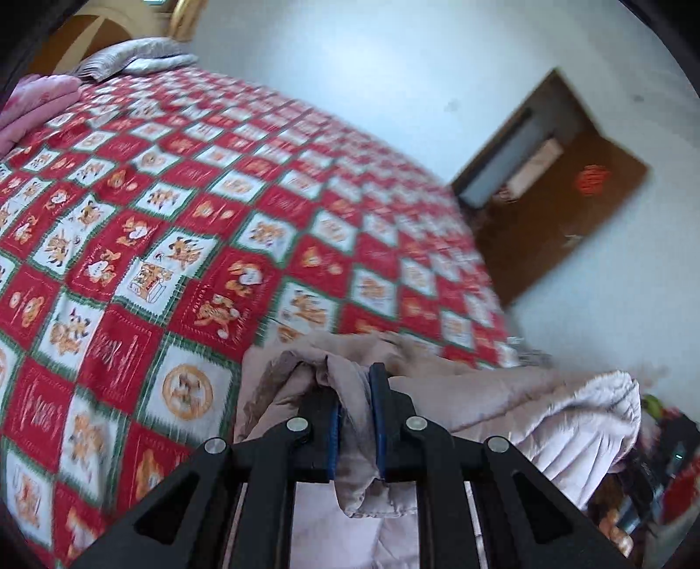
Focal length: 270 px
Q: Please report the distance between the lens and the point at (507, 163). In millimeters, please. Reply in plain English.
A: The camera is separated from the point at (507, 163) by 3109 mm.
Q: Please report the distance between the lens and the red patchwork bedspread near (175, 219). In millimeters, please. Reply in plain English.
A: The camera is separated from the red patchwork bedspread near (175, 219) by 292 mm.
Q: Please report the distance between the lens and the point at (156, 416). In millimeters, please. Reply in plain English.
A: The camera is separated from the point at (156, 416) by 166 mm.
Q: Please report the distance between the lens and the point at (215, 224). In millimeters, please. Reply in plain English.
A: The camera is separated from the point at (215, 224) by 321 mm.
